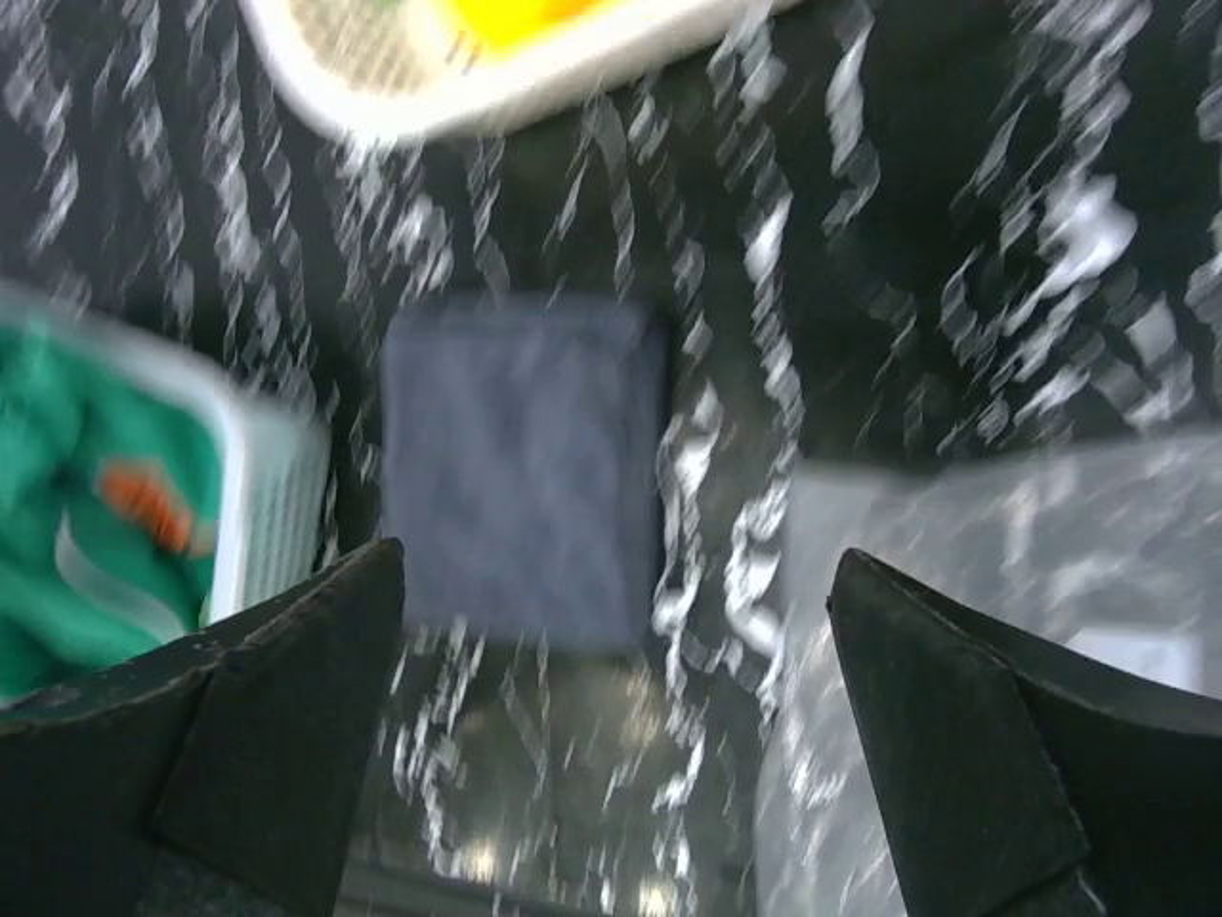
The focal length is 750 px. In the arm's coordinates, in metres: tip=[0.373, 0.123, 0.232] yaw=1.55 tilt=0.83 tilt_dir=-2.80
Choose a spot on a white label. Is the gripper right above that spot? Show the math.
White label: at (1159, 658)
Spot straight below the gripper: (784, 461)
Offset right in the image ≈ 0.155 m
Offset up in the image ≈ -0.078 m
Image right, in the arm's axes = (cos(yaw), sin(yaw)) = (cos(1.55), sin(1.55)) = (0.021, 1.000)
Image up, in the arm's axes = (-sin(yaw), cos(yaw)) = (-1.000, 0.021)
Move = offset right × image right + offset up × image up = 0.155 × (0.021, 1.000) + (-0.078) × (-1.000, 0.021) = (0.081, 0.153) m
New position = tip + move = (0.373, 0.123) + (0.081, 0.153) = (0.454, 0.276) m
Distance to move = √(0.081² + 0.153²) = 0.173 m
Lined up (within 0.02 m)? 0.173 ≥ 0.02, so no
